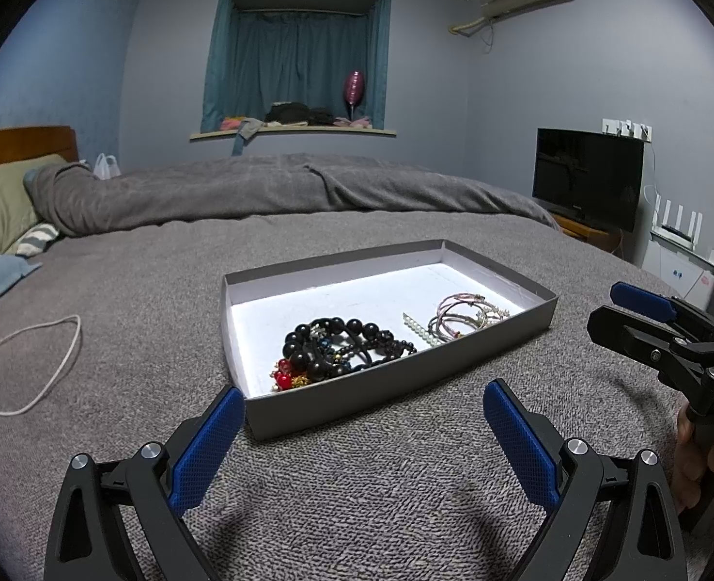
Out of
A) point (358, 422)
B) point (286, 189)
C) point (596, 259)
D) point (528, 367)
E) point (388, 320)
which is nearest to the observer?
point (358, 422)

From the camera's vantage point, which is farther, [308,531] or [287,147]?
[287,147]

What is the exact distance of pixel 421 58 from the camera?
1.926 m

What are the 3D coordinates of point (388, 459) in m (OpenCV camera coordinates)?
(0.016, 0.089, 0.139)

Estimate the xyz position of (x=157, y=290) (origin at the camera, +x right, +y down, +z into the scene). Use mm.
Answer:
(-265, -3, 332)

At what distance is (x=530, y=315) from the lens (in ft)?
0.748

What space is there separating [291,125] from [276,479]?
7.735 ft

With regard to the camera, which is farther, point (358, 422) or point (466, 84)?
point (466, 84)

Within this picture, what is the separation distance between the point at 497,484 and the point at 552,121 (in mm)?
2138

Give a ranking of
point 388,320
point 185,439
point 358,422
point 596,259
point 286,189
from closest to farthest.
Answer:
point 185,439 → point 358,422 → point 388,320 → point 596,259 → point 286,189

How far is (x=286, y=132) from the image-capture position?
2006 millimetres

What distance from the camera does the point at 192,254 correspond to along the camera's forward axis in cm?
46.0

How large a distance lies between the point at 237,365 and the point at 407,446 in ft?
0.411

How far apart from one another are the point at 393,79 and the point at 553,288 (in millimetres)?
2373

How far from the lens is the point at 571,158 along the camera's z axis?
116.6cm

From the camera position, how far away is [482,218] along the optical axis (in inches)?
29.51

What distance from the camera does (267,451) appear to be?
143mm

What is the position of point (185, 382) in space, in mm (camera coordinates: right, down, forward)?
(-130, 68, 191)

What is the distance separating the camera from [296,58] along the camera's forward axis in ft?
7.069

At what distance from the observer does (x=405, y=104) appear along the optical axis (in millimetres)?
2099

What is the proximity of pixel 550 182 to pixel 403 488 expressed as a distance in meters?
1.780

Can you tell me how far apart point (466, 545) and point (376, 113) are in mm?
2569
